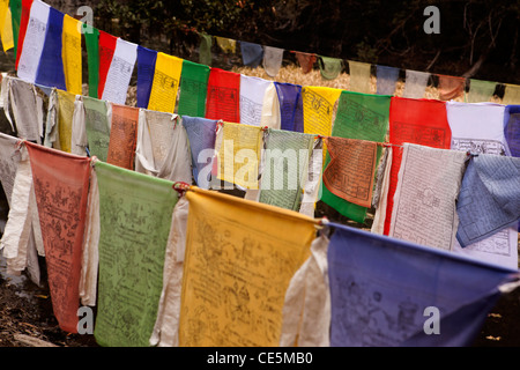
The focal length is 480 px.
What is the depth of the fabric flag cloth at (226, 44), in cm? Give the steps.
Opposite edges: (214, 36), (236, 41)
True size ≈ 32.0 cm
Size in pixels = √((236 − 214)² + (41 − 36)²) = 23 px
Distance from the camera = focal length × true size ÷ size in pixels = 480 × 32.0 ÷ 23 = 667.8 cm
